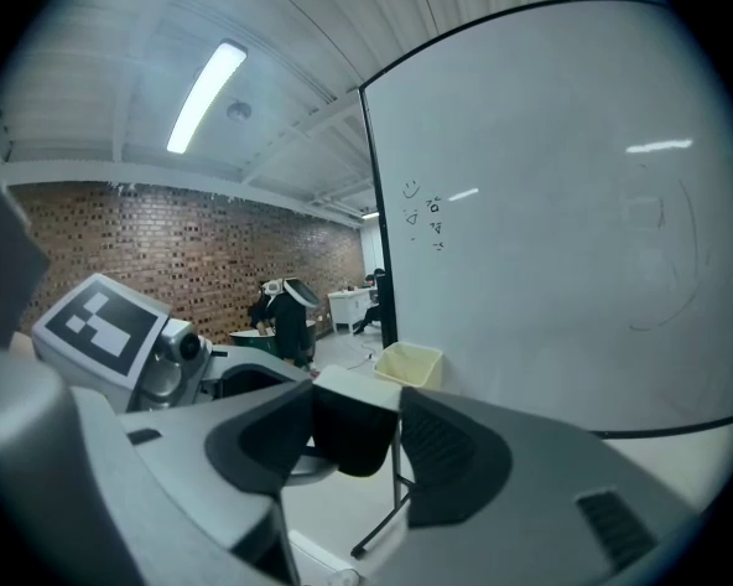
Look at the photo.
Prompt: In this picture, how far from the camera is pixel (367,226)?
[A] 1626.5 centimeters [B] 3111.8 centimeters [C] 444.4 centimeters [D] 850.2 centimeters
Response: [C] 444.4 centimeters

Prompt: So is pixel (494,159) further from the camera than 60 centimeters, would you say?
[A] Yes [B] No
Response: [B] No

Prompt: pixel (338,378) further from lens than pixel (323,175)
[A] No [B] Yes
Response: [A] No

